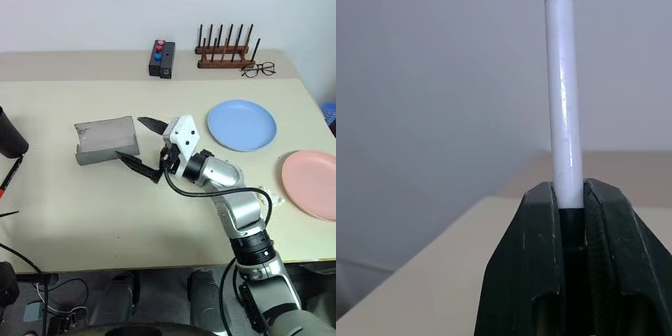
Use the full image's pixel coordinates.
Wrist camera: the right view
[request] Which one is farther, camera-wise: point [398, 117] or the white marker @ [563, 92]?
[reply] I think point [398, 117].
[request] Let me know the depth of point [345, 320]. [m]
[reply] It's 0.359 metres away.
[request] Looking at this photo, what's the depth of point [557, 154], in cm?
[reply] Roughly 9.6 centimetres from the viewpoint.
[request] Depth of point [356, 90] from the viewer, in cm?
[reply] I'd estimate 86.3 centimetres.
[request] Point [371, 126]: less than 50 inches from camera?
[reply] yep
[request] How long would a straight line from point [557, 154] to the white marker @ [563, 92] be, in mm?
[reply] roughly 19 millimetres
